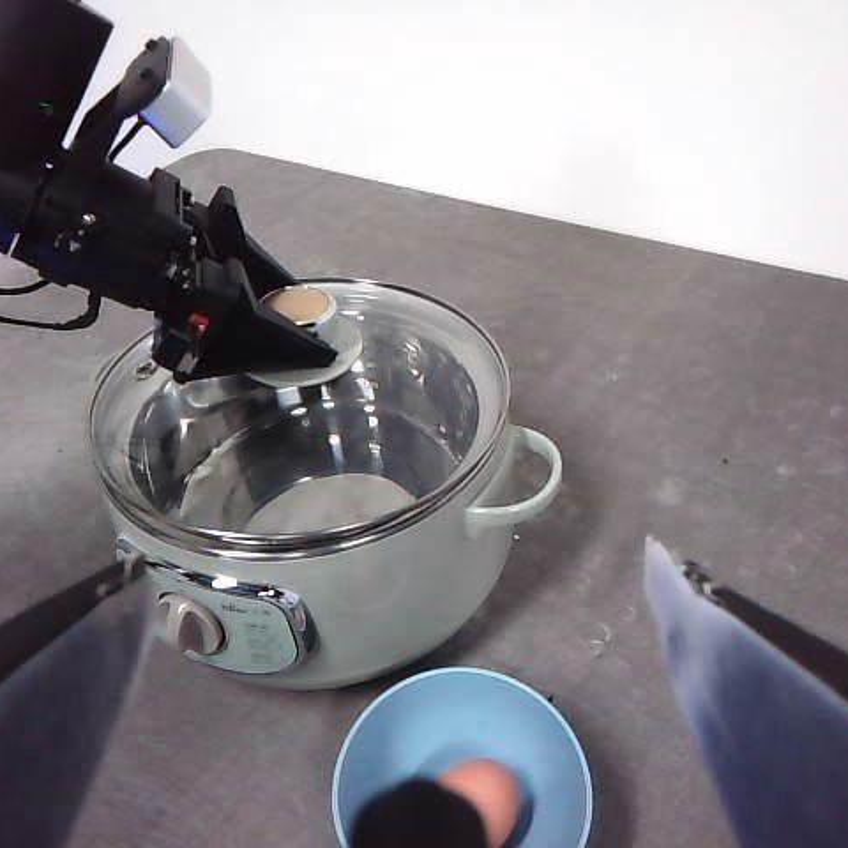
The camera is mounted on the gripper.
the egg at (479,788) offset left or right of the gripper: Right by 36 millimeters.
the egg at (479,788) vertical offset from gripper line, tool frame: Down by 230 millimeters.
jaw tips to the egg at (479,788) forward along the gripper's axis: 178 millimeters.
